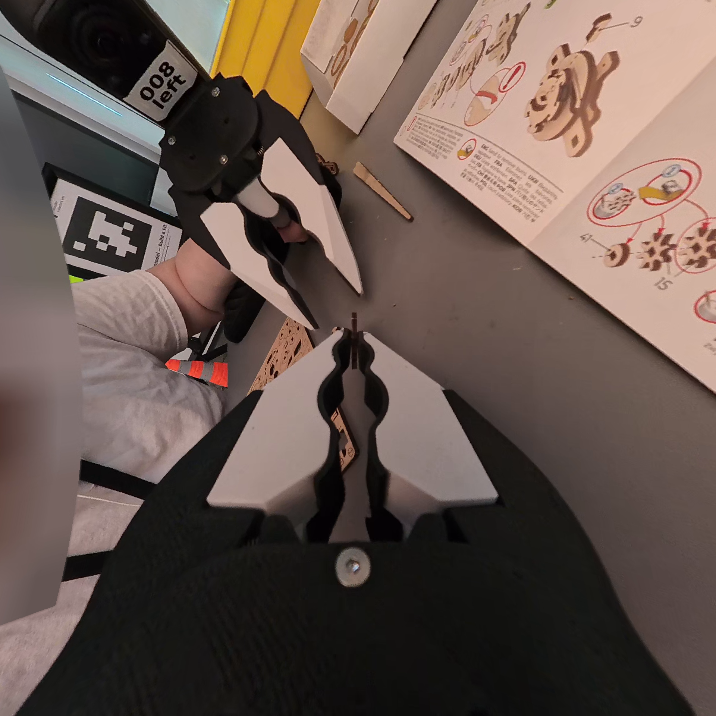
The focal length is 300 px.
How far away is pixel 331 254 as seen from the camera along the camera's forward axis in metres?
0.17

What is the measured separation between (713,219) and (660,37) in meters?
0.06

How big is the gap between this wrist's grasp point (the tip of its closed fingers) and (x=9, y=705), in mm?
311

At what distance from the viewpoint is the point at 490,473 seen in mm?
70

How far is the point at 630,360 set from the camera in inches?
3.42

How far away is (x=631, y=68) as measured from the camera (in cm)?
9.2

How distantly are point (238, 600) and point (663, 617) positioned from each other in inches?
3.87

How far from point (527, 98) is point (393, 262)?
9.1 cm

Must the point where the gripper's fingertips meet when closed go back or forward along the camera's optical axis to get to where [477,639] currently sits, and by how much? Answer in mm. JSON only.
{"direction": "back", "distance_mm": 111}

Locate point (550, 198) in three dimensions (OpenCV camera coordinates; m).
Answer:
(0.070, -0.058, 0.110)

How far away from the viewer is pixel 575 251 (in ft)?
0.33

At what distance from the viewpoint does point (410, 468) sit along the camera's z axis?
0.07 m

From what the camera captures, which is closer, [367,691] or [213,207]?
[367,691]

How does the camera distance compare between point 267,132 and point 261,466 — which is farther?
point 267,132

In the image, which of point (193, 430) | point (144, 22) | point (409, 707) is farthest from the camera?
point (193, 430)

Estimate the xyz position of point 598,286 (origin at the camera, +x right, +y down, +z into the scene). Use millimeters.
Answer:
(76, -23, 94)

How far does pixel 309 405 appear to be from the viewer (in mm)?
89

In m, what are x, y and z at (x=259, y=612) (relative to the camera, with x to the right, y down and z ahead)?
(-0.015, 0.038, 0.045)

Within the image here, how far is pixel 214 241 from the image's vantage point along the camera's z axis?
7.47 inches

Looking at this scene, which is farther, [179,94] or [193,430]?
[193,430]

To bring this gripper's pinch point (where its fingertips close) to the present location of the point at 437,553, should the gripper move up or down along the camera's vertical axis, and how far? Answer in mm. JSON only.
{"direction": "down", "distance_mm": 47}

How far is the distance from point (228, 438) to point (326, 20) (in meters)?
0.45

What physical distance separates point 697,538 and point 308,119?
47.1 centimetres

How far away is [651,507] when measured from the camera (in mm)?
78

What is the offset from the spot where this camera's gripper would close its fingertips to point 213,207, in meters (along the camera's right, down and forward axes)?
(-0.090, -0.082, 0.037)

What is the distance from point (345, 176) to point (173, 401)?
0.982ft

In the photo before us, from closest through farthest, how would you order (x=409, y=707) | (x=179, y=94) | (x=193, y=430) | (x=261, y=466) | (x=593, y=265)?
(x=409, y=707)
(x=261, y=466)
(x=593, y=265)
(x=179, y=94)
(x=193, y=430)
